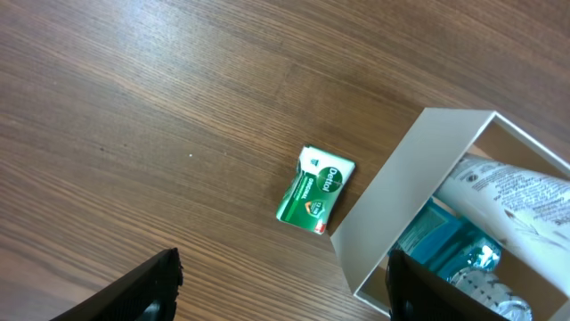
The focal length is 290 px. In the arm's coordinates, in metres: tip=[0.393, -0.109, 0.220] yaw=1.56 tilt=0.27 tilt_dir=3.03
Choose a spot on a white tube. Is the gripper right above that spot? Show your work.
White tube: at (513, 200)
Going straight down, the gripper lands at: (279, 152)
Offset right in the picture ≈ 0.154 m
Offset up in the picture ≈ -0.009 m
Picture right, in the arm's axes = (cos(yaw), sin(yaw)) = (cos(1.56), sin(1.56)) = (0.011, 1.000)
Picture up, in the arm's axes = (-sin(yaw), cos(yaw)) = (-1.000, 0.011)
Move = offset right × picture right + offset up × picture up = 0.154 × (0.011, 1.000) + (-0.009) × (-1.000, 0.011) = (0.011, 0.154) m
New position = tip + move = (0.393, -0.109) + (0.011, 0.154) = (0.404, 0.045) m
Length of the move = √(0.011² + 0.154²) = 0.154 m
Lined up (within 0.02 m)? 0.154 ≥ 0.02, so no
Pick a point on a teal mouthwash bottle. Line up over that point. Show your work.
Teal mouthwash bottle: at (446, 243)
Going straight down, the gripper lands at: (279, 152)
Offset right in the picture ≈ 0.135 m
Offset up in the picture ≈ -0.058 m
Picture right, in the arm's axes = (cos(yaw), sin(yaw)) = (cos(1.56), sin(1.56)) = (0.011, 1.000)
Picture up, in the arm's axes = (-sin(yaw), cos(yaw)) = (-1.000, 0.011)
Move = offset right × picture right + offset up × picture up = 0.135 × (0.011, 1.000) + (-0.058) × (-1.000, 0.011) = (0.059, 0.134) m
New position = tip + move = (0.393, -0.109) + (0.059, 0.134) = (0.452, 0.025) m
Length of the move = √(0.059² + 0.134²) = 0.146 m
Lined up before the move (within 0.02 m)? 0.146 ≥ 0.02, so no
